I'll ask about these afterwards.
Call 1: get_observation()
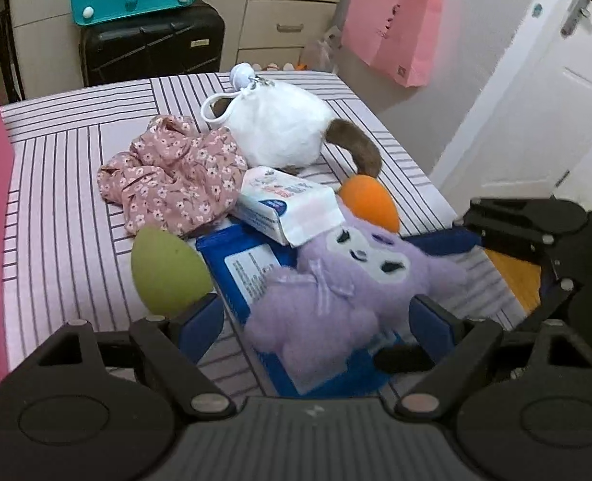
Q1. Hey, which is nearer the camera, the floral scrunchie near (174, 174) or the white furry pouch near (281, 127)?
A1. the floral scrunchie

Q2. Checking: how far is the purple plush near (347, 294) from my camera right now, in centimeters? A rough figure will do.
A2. around 17 cm

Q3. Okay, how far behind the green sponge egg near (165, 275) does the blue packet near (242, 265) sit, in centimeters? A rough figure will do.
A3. around 4 cm

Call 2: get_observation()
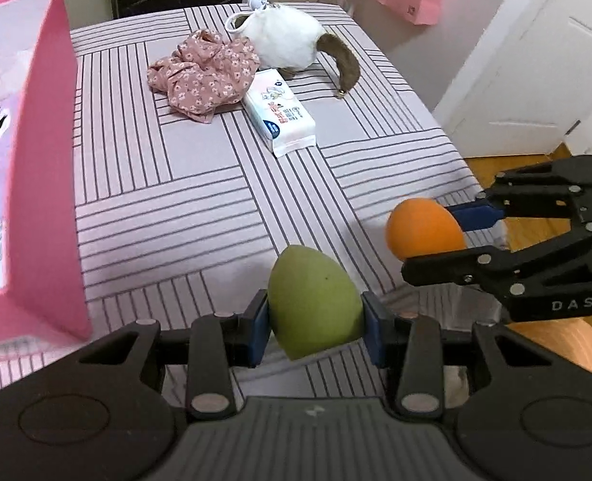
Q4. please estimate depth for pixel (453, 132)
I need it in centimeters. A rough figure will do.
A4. around 109 cm

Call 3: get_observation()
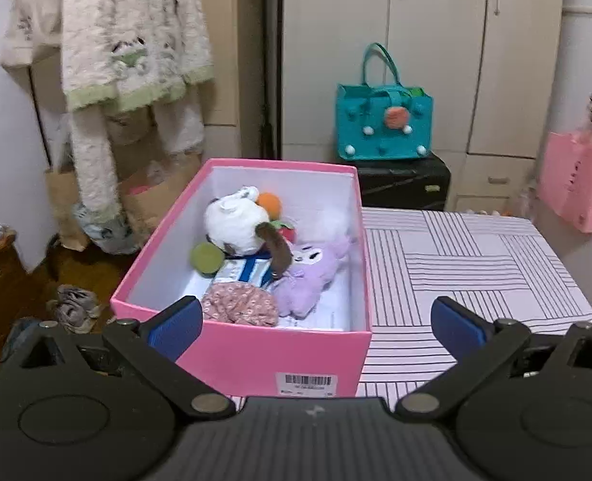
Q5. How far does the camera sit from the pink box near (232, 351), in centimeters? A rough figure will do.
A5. around 26 cm

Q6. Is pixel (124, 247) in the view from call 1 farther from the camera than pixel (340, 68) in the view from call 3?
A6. no

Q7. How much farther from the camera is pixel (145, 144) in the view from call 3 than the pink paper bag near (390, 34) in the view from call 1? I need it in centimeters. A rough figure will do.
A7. 52 cm

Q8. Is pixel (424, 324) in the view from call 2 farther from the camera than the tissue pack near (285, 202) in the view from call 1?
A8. no

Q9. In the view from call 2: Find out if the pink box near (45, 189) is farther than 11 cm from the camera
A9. yes

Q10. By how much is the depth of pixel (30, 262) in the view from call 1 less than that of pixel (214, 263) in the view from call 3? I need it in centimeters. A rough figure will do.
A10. 25 cm

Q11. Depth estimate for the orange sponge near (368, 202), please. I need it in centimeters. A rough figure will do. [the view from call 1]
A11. around 24 cm

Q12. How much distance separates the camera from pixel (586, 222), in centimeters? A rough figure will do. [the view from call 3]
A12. around 82 cm

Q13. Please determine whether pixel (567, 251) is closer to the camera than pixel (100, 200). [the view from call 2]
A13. yes

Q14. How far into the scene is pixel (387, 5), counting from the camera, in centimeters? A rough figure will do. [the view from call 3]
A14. around 93 cm

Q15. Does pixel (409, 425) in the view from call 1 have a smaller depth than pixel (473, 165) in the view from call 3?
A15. yes

